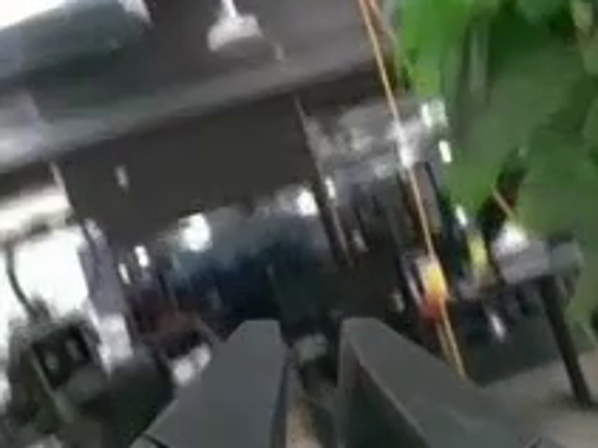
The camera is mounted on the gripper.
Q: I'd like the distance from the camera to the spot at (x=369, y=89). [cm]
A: about 490 centimetres
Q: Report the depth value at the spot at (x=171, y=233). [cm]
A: about 466 centimetres
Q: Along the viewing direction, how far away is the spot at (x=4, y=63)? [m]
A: about 4.67 metres
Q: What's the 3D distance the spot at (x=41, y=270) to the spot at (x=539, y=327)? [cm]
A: about 254 centimetres
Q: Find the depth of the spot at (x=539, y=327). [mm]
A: about 4808 millimetres
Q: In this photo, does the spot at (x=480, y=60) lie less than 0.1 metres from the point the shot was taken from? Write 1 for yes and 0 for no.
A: 0
